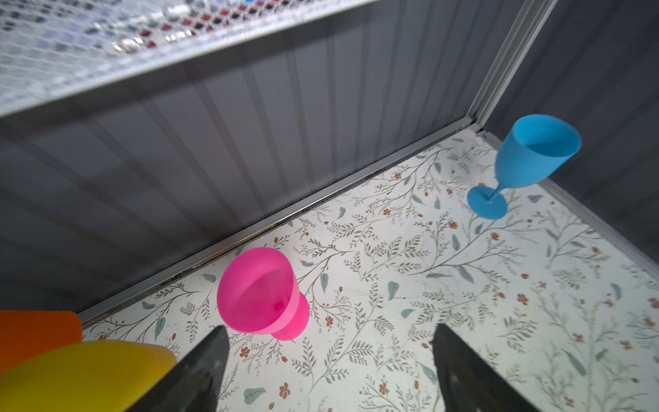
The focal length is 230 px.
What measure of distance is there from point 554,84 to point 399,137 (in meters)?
0.309

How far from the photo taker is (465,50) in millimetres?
440

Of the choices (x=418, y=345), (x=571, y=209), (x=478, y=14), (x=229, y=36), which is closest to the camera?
(x=229, y=36)

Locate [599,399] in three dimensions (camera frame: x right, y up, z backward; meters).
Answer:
(0.367, -0.245, -0.313)

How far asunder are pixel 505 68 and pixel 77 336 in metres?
0.803

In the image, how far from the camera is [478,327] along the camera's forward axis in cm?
36.3

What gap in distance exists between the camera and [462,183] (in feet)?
1.624

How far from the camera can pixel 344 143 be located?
0.461 metres

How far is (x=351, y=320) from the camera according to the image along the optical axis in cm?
37.7

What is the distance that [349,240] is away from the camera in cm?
44.5

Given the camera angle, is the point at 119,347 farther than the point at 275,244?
No

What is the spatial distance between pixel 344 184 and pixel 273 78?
0.883ft

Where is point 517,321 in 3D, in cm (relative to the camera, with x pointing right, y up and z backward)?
(29.5, -16.9, -36.4)

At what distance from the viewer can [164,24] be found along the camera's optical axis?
5.16 inches

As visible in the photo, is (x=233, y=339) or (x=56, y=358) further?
(x=233, y=339)

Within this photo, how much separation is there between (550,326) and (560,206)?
0.753 feet

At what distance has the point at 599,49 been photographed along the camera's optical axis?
0.391 metres
